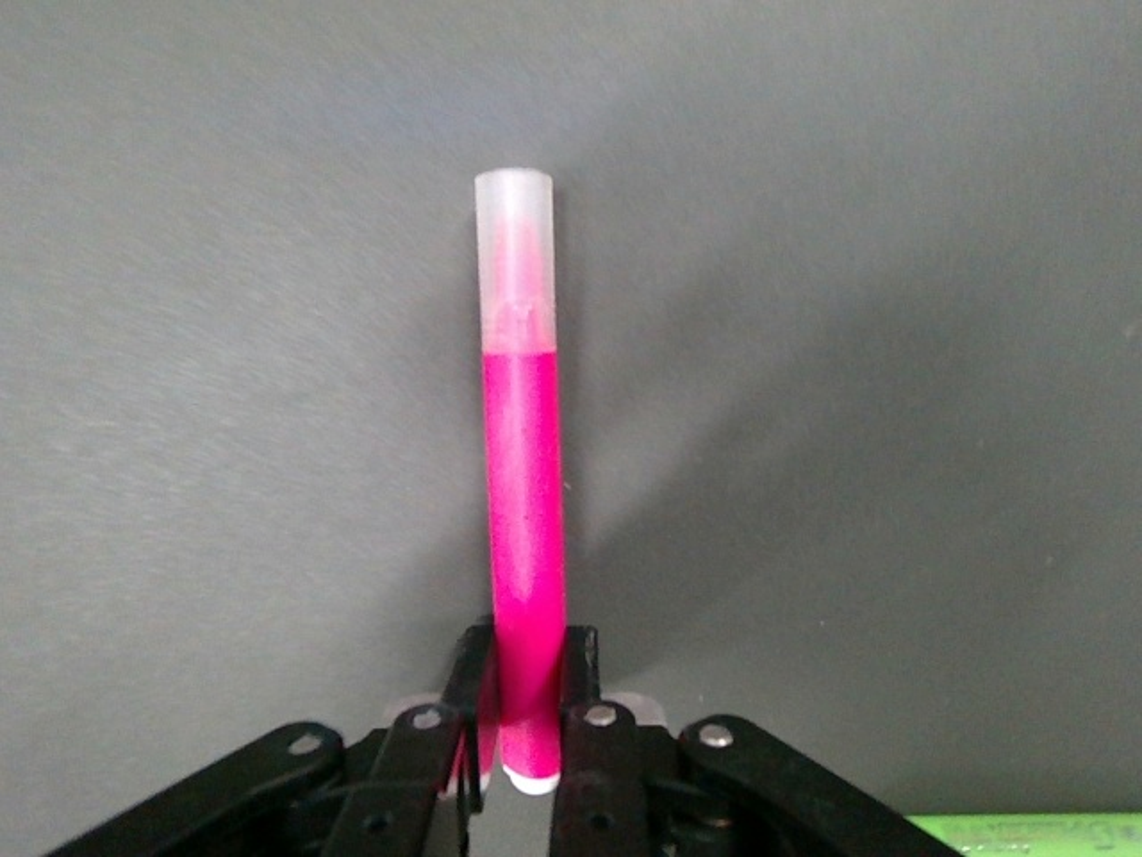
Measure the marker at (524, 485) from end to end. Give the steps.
Real span ≈ 13.0 cm
Endpoints: (513, 169), (535, 792)
Span in the image = √((535 - 513)² + (792 - 169)²) = 623 px
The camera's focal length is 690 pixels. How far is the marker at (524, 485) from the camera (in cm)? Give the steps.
Depth = focal length · real span / span in the image = 690 · 13.0 / 623 = 14.4 cm
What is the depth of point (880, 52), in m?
0.16
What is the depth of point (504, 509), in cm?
14.2
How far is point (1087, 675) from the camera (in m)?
0.18
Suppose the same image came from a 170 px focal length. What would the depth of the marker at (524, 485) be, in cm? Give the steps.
Depth = focal length · real span / span in the image = 170 · 13.0 / 623 = 3.5 cm
